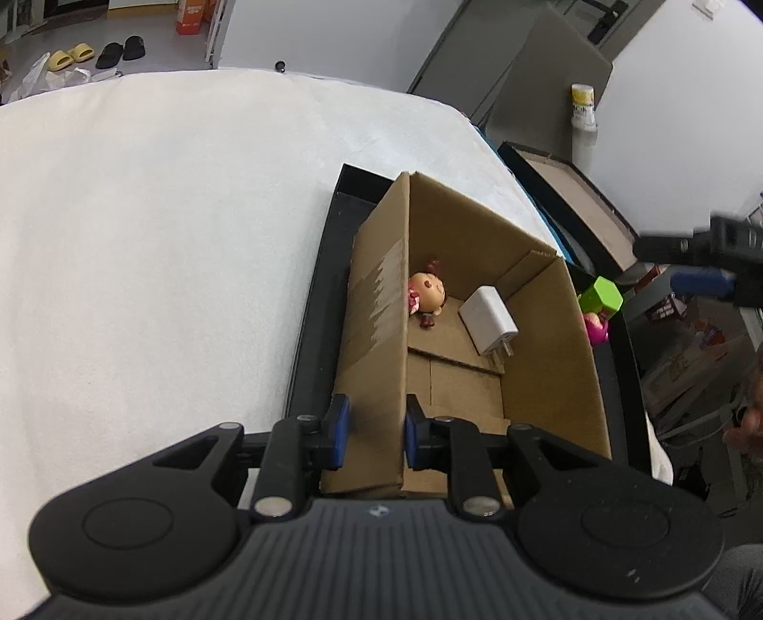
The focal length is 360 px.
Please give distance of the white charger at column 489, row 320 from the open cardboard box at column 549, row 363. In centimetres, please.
6
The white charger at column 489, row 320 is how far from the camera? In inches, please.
11
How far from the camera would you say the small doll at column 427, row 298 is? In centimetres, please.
26
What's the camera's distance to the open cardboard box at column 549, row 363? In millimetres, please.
242
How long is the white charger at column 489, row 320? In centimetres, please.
6
